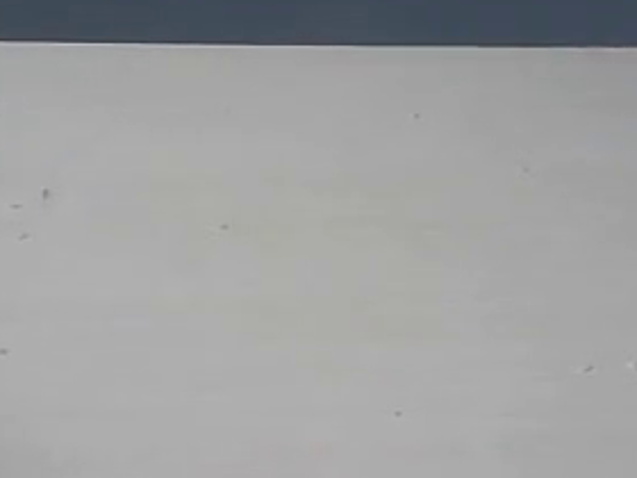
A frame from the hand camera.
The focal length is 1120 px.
Tell me: the spot at pixel (233, 178) or the spot at pixel (276, 37), which is nearer the camera? Should be the spot at pixel (233, 178).
From where this photo was taken, how far away is the spot at pixel (553, 424)? Measure in millimetres. Roughly 395mm.
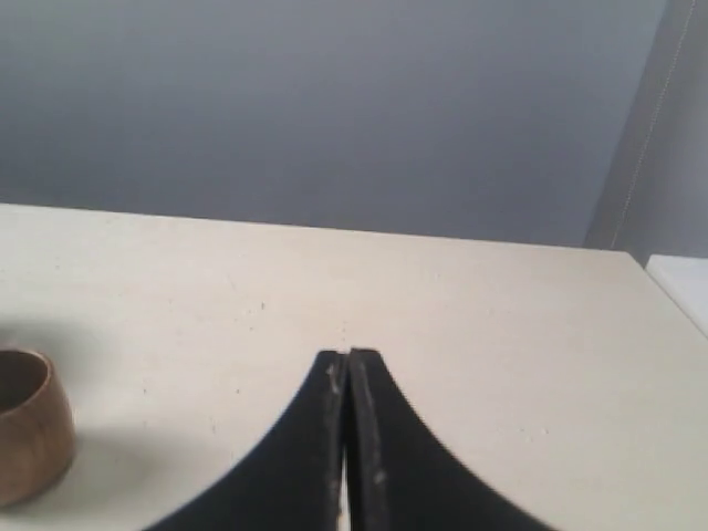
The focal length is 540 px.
Tell me: the spot at pixel (552, 361) or the spot at pixel (381, 256), which is nearer the camera? Should be the spot at pixel (552, 361).
From where this photo was taken, how far away is the spot at pixel (465, 29)? Measure in millimetres. Roughly 810mm.
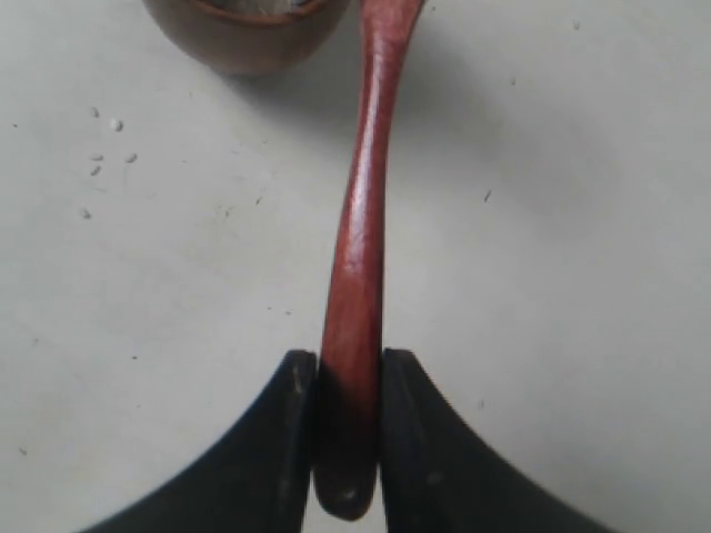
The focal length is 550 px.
From where this photo was taken, how far away is the spot at pixel (411, 451)? Measure in millimetres. Roughly 79mm.
